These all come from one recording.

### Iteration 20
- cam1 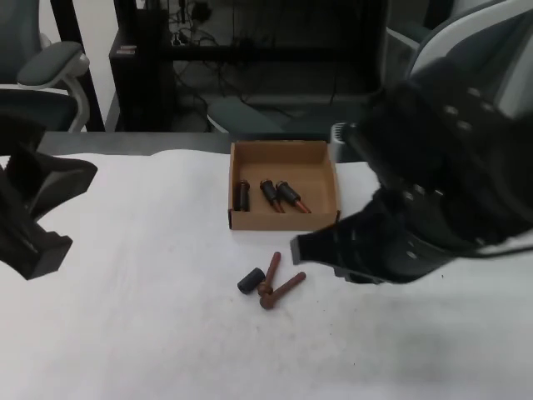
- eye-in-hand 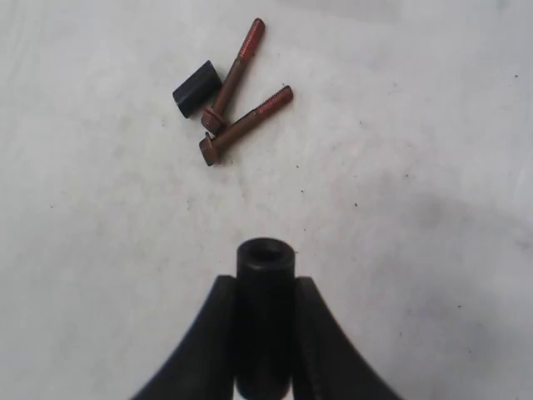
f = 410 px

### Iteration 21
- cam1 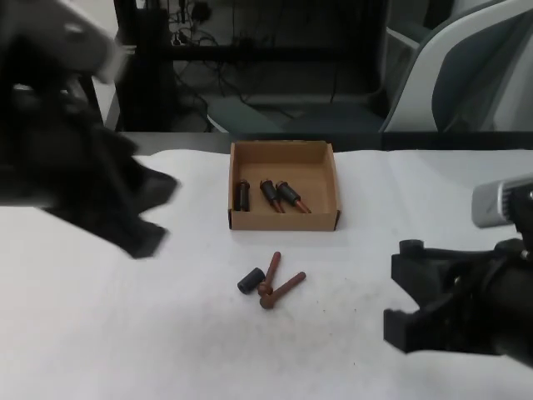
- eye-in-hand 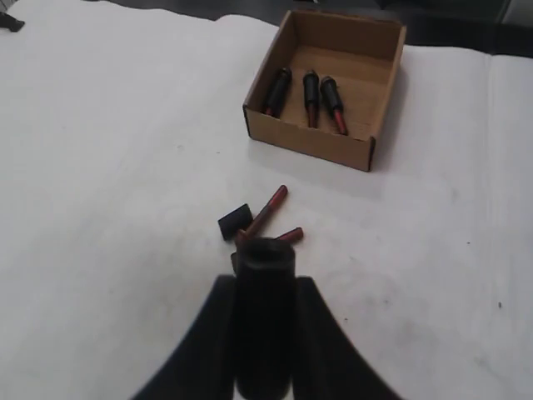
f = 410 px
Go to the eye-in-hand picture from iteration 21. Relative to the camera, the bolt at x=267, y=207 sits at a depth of 37.7 centimetres.
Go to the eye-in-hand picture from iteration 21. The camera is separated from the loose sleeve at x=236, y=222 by 37.2 centimetres.
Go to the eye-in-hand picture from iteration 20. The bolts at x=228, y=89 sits 26.5 centimetres from the camera.
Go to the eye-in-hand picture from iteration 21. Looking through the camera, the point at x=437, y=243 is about 34.0 centimetres away.
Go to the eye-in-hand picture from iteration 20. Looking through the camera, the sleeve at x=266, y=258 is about 10.4 centimetres away.
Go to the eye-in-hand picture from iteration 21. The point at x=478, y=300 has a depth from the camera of 30.8 centimetres.
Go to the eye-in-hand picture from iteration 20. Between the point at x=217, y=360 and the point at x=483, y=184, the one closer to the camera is the point at x=217, y=360.
